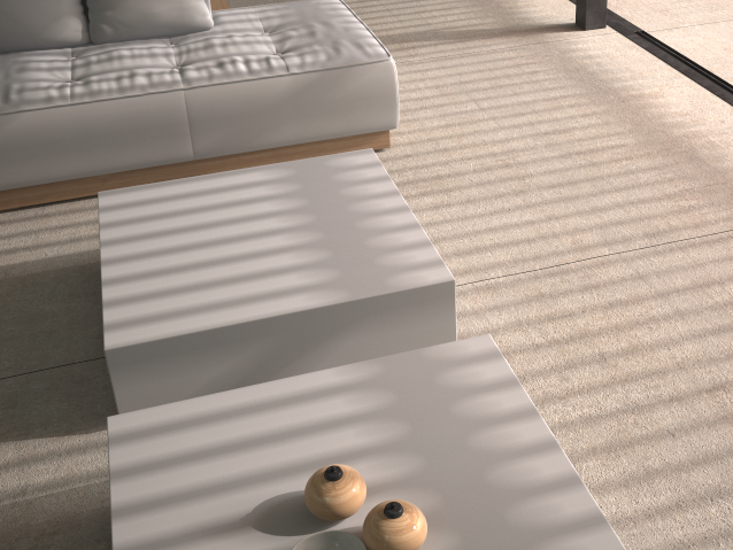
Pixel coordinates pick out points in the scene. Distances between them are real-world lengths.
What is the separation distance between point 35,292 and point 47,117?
0.67 m

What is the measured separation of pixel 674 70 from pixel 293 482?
3229mm

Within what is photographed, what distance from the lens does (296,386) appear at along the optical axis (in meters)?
2.37

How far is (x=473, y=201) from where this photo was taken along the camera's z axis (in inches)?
142

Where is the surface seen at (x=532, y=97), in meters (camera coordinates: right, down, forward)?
(0.73, -0.78, 4.40)

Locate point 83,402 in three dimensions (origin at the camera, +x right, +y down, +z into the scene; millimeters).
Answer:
(-743, 331, 2792)

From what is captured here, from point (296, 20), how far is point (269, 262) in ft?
5.76

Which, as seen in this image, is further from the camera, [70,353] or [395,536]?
[70,353]

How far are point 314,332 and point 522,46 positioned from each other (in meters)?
2.79

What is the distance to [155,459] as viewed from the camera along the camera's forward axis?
7.21 ft

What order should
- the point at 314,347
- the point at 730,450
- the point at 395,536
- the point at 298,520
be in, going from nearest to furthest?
the point at 395,536 < the point at 298,520 < the point at 730,450 < the point at 314,347

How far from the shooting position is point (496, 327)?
9.63 ft

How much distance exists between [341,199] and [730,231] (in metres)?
1.30

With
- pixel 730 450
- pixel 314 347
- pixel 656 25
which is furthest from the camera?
pixel 656 25

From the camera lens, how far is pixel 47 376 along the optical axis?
114 inches

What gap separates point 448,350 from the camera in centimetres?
244

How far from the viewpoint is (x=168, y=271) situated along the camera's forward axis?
2.85m

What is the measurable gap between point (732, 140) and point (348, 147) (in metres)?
1.52

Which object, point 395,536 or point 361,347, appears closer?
point 395,536

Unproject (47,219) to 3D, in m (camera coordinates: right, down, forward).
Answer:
(-1.13, -0.20, 3.70)

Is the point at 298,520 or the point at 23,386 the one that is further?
the point at 23,386

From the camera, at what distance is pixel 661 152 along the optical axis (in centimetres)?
384

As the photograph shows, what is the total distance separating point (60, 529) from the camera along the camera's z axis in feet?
7.89
